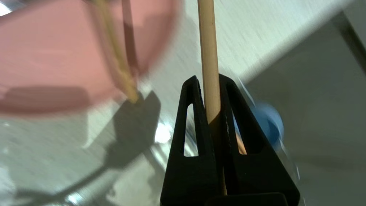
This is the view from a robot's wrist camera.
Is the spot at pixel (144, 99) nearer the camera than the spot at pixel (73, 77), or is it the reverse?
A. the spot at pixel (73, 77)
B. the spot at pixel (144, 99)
A. the spot at pixel (73, 77)
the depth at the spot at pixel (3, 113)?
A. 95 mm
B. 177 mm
B. 177 mm
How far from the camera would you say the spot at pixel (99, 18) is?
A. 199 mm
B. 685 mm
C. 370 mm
A. 199 mm
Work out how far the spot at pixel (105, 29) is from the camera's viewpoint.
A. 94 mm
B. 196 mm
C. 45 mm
B. 196 mm
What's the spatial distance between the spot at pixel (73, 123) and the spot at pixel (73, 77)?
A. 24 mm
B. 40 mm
B. 40 mm
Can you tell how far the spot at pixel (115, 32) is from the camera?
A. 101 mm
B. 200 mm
B. 200 mm
